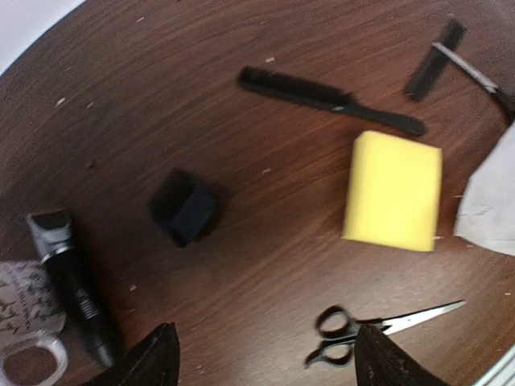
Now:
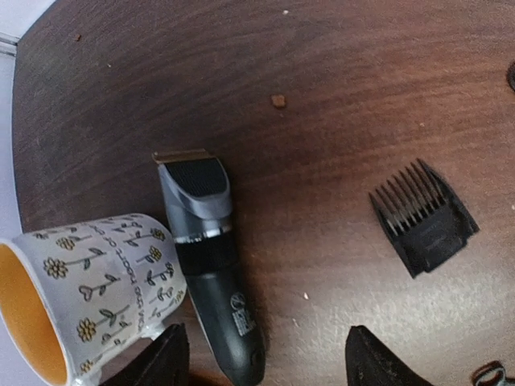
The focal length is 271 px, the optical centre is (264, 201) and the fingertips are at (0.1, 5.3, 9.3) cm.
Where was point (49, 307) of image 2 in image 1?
out of view
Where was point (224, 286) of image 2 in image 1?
[72, 285]
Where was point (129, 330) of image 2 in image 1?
[19, 330]
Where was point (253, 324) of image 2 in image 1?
[97, 310]
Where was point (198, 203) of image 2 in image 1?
[50, 233]
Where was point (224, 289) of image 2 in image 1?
[72, 286]
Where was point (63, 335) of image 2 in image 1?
out of view
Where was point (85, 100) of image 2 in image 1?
out of view
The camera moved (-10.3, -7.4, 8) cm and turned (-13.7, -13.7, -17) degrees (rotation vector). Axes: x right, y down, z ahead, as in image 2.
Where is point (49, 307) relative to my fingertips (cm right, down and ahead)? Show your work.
In image 1: out of view, so can't triangulate
Estimated depth ≈ 8.5 cm
Right of the camera ≈ -9.3 cm
Down from the camera ≈ 4.6 cm
Offset = (right, down, depth) − fingertips = (-9.3, 4.6, 8.5) − (0.1, 5.3, 9.3) = (-9.4, -0.7, -0.8) cm
Between the fingers? no
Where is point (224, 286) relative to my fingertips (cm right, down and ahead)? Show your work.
In image 1: (72, 285)
Lens distortion: large, but it mostly cancels out here
Corrected for the turn = (72, 285) rotated by (13.7, 13.7, 17) degrees = (154, 170)
Shift in y = 170 − 286 = -116 px
Pixels from centre = 170 − 201 = -31 px
Depth = (focal length × move down − pixels from centre × move ahead) ÷ shift = (271 × (-7.4) − (-31) × 8) ÷ (-116) = (-2005.4 − (-248)) ÷ (-116) = -1757.4 ÷ (-116) = 15.2 cm
Right of the camera ≈ -2.3 cm
Down from the camera ≈ 5.0 cm
Offset = (right, down, depth) − fingertips = (-2.3, 5.0, 15.2) − (0.1, 5.3, 9.3) = (-2.4, -0.3, 5.9) cm
Between the fingers? no
